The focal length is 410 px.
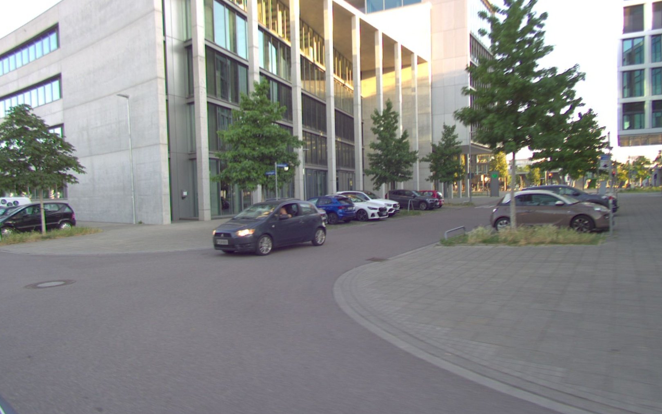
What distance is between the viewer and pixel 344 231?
18176 millimetres

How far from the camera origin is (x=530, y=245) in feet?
35.4

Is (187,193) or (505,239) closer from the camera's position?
(505,239)

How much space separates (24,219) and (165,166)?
6819mm

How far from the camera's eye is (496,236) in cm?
1248

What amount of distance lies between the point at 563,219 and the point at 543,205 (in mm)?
714

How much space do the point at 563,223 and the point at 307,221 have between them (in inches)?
326

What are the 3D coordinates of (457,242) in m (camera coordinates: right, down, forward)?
(3.80, 1.03, 12.35)

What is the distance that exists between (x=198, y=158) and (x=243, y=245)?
14535 millimetres

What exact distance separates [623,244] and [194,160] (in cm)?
2263

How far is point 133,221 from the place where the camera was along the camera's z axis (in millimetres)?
22847

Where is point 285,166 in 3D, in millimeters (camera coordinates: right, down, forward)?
(-1986, -1691, 17644)

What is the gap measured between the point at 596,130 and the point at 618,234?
1153cm

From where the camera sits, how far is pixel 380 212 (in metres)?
23.0

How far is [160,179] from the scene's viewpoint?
21598mm

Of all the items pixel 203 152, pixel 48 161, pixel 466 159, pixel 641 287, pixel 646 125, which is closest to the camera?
pixel 641 287

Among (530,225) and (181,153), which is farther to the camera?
(181,153)

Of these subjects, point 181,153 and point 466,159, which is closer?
point 181,153

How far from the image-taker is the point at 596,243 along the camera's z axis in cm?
1026

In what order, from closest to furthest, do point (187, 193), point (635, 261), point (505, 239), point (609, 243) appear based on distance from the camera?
point (635, 261)
point (609, 243)
point (505, 239)
point (187, 193)

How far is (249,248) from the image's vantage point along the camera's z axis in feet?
35.7

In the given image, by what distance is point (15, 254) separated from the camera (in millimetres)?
13060

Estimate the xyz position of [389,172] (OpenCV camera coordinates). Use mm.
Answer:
(4135, -2340, 28694)
